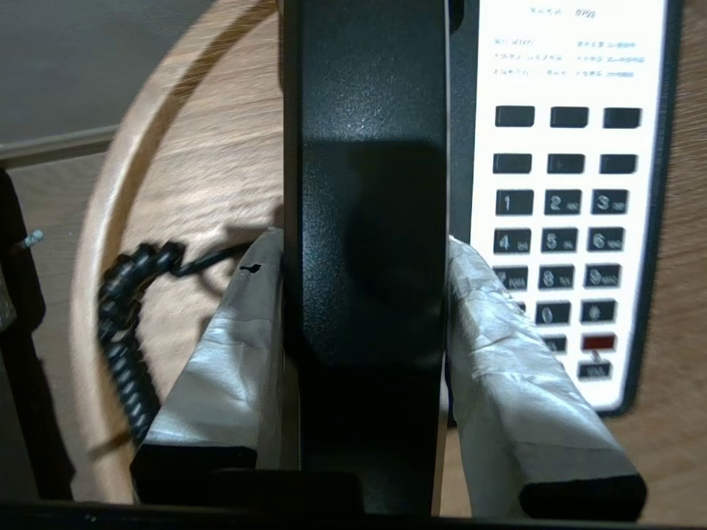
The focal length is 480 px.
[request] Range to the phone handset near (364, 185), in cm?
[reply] 11.5 centimetres
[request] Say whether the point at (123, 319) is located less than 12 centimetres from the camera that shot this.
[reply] no
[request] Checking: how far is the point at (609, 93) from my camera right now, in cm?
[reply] 18.3 centimetres
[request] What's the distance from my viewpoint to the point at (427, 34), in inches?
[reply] 4.6 inches
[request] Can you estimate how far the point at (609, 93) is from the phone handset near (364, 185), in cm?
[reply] 12.2 centimetres
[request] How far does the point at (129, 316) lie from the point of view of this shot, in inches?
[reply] 8.5 inches
